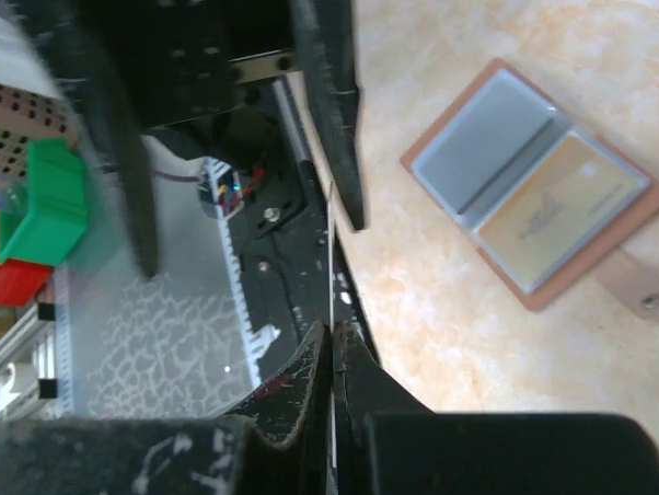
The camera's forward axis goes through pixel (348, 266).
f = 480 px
What is the position of the gold card in mm, measured from the camera along the axes x forward, y right, z down?
Answer:
(288, 143, -49)
